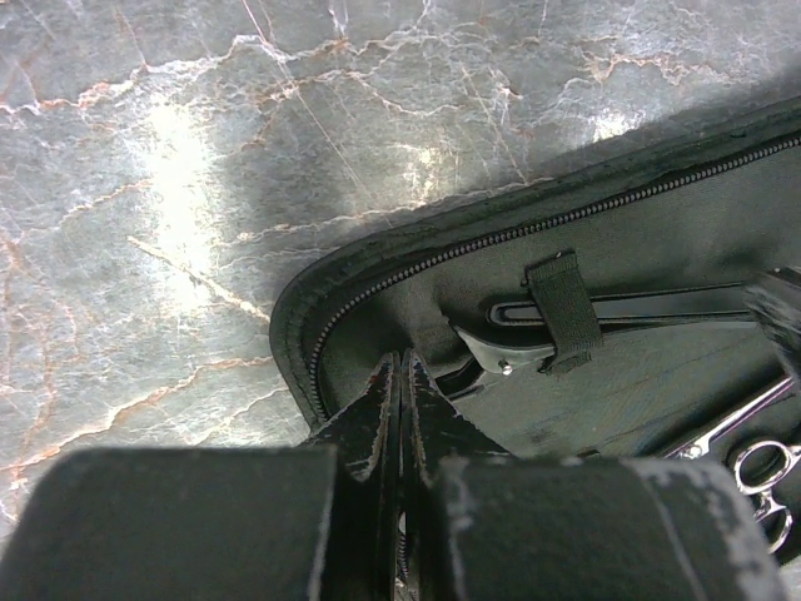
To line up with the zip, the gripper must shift right.
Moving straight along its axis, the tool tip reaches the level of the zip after 0.033 m.
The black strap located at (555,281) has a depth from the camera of 0.145 m.
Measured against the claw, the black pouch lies right.
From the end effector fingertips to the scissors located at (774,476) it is 0.172 m.
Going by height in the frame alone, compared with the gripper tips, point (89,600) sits lower.
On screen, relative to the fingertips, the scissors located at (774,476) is lower.
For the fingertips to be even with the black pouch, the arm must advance 0.036 m.
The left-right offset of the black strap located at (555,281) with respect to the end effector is 0.045 m to the right.
